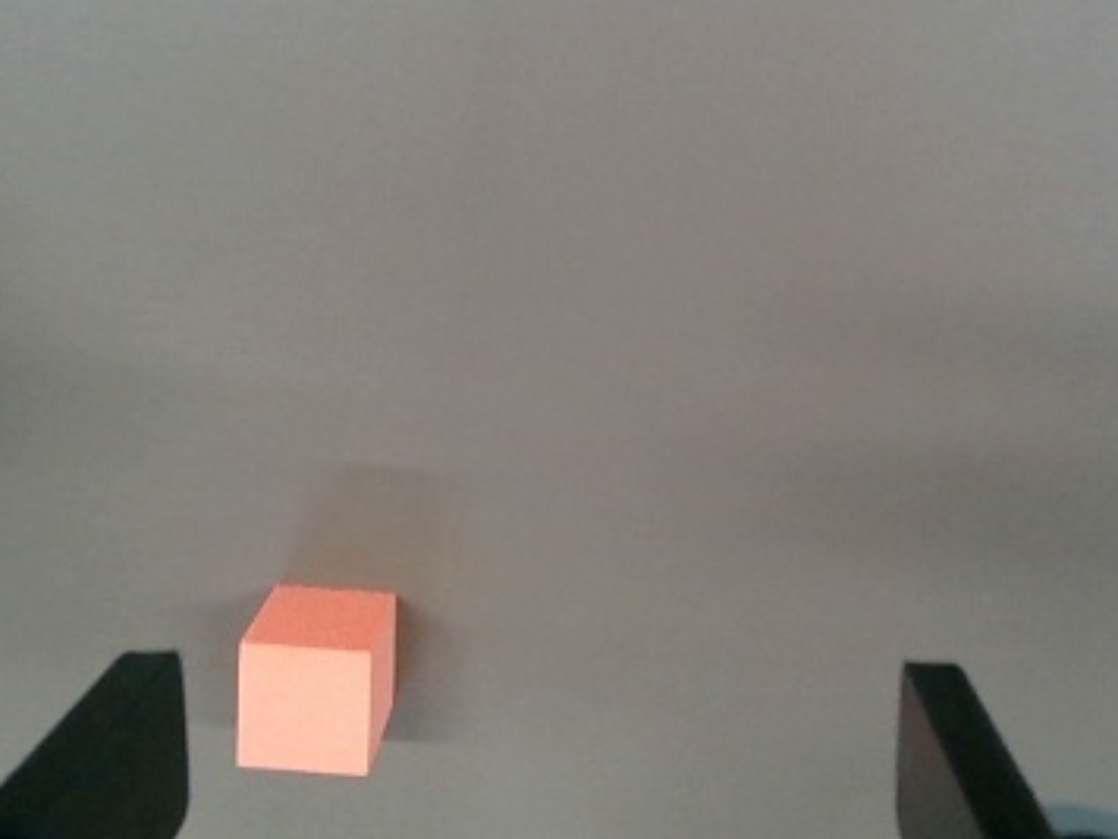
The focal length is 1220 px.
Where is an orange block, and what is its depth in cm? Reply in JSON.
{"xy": [321, 642], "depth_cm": 55.4}
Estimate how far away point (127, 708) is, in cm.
13.9
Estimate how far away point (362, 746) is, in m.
0.555
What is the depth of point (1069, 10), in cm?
55.0
